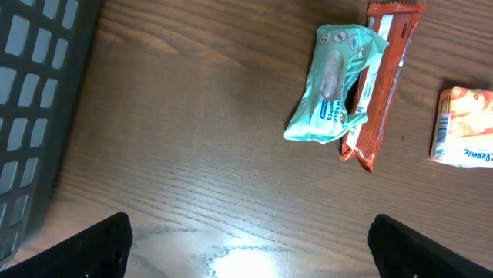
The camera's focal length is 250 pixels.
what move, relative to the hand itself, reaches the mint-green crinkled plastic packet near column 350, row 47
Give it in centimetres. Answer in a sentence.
Relative to the gripper's fingertips, the mint-green crinkled plastic packet near column 350, row 47 is positioned 9.1 cm right, 4.8 cm up and 16.4 cm forward.
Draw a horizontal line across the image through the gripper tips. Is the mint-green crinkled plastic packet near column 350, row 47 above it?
Yes.
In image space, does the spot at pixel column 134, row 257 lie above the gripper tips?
No.
